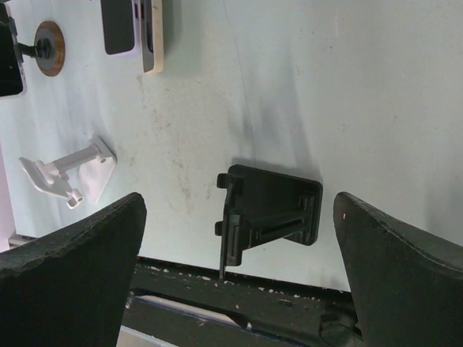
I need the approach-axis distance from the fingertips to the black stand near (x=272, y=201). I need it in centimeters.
11.5
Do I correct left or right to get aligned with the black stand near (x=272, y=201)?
right
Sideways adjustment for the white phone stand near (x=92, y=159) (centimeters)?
22.3 to the left
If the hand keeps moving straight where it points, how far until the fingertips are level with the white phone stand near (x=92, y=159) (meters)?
0.247
